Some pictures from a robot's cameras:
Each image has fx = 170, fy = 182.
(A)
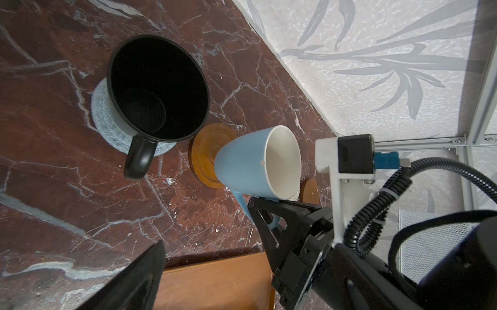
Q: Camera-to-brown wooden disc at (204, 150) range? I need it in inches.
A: 12
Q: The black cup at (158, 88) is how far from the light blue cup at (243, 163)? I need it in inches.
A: 6
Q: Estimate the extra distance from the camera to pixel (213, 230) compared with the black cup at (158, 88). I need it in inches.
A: 3
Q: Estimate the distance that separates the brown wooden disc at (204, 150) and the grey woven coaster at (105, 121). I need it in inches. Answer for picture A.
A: 5
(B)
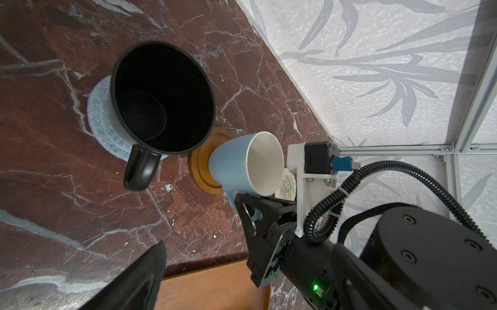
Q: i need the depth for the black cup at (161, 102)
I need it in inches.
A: 9
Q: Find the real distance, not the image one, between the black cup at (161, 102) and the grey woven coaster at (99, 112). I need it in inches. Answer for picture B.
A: 3
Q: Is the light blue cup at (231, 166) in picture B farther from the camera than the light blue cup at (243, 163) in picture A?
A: yes
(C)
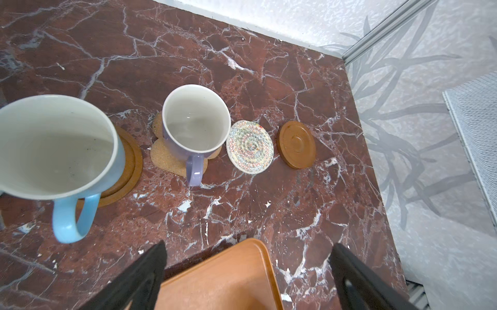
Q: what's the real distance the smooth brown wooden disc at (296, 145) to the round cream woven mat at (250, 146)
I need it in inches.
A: 5
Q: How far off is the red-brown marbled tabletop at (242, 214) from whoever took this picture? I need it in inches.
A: 13
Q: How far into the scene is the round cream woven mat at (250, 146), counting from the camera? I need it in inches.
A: 14
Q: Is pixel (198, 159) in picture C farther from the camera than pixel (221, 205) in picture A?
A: no
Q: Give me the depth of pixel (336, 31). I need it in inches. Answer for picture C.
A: 22
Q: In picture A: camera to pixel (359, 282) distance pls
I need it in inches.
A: 3
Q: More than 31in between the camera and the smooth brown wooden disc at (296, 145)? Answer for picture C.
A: no
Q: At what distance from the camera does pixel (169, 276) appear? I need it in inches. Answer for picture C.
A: 10
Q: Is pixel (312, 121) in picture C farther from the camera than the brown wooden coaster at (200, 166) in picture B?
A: yes
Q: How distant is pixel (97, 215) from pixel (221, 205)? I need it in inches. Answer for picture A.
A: 7
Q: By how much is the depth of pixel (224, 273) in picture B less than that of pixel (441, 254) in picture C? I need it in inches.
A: 6
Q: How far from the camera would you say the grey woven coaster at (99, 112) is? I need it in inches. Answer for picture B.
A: 8
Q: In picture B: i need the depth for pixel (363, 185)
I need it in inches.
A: 31
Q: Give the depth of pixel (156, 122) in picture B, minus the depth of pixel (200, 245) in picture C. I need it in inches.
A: -2
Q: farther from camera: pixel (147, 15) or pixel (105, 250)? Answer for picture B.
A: pixel (147, 15)
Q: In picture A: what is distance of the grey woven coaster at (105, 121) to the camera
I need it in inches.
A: 8
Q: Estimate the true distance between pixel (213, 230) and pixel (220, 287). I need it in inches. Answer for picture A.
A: 4
